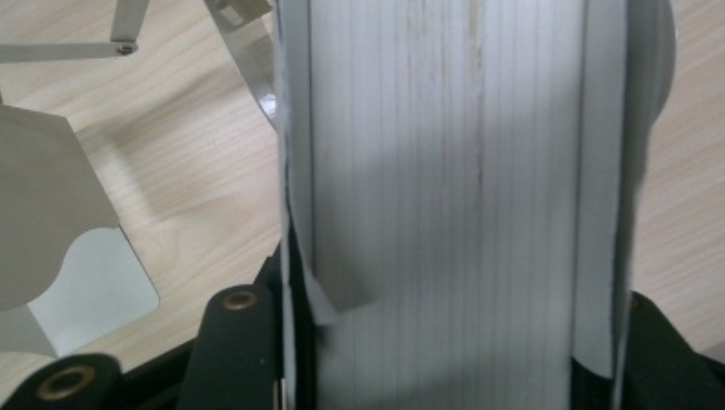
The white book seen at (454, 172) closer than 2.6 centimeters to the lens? No
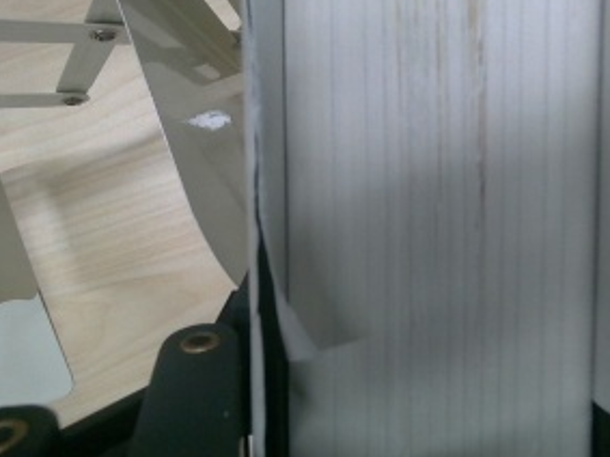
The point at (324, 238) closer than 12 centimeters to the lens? Yes
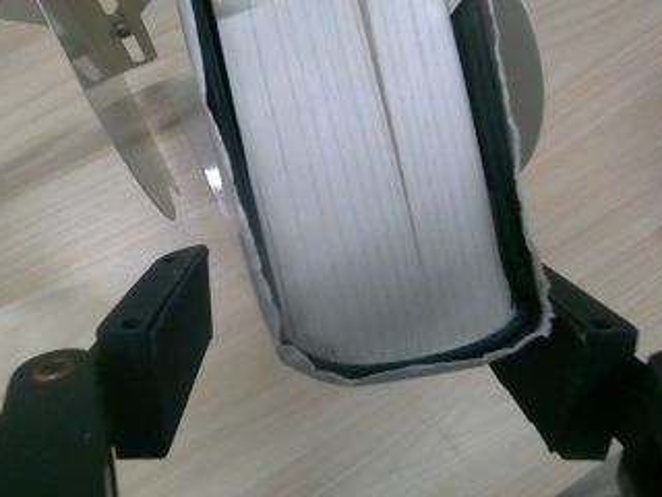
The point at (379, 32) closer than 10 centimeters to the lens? Yes
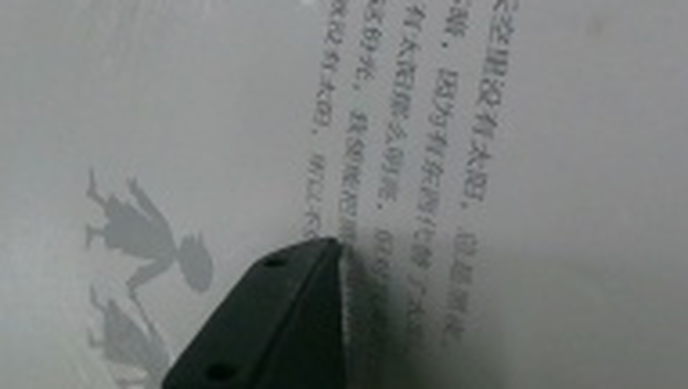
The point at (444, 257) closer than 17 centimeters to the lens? Yes
